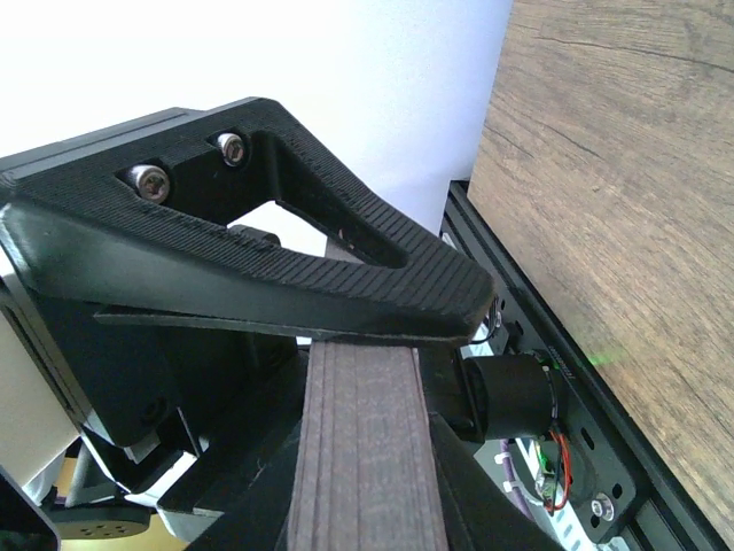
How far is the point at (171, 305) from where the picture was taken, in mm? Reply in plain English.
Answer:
The point at (171, 305) lies at roughly 78 mm from the camera.
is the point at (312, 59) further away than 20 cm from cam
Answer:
yes
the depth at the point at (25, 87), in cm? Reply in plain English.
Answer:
The depth of the point at (25, 87) is 44.4 cm.
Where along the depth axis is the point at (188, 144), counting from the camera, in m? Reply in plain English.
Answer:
The distance between the lens and the point at (188, 144) is 0.097 m.
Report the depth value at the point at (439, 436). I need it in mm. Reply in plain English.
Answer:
Along the camera's viewing axis, the point at (439, 436) is 68 mm out.
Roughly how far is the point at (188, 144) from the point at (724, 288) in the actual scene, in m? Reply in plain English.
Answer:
The distance of the point at (188, 144) from the point at (724, 288) is about 0.241 m.
